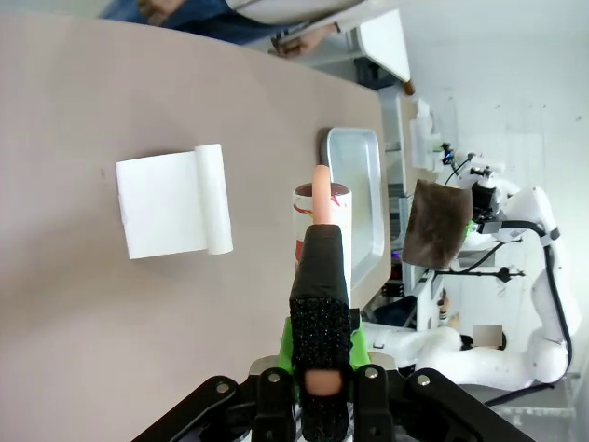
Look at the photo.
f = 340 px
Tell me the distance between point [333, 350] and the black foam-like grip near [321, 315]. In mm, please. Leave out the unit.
13

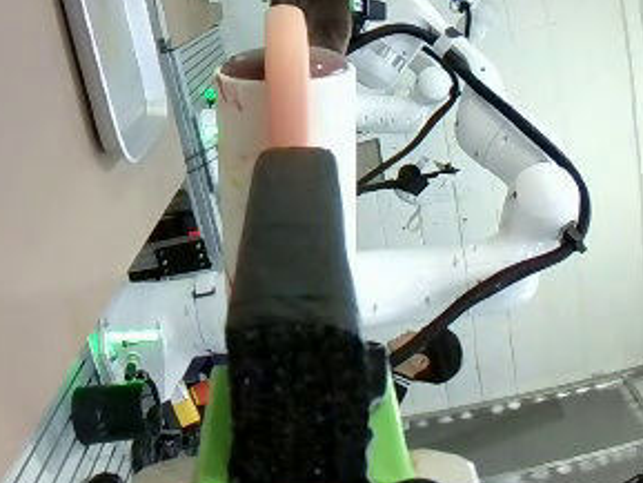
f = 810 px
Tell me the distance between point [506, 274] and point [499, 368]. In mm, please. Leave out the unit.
3509

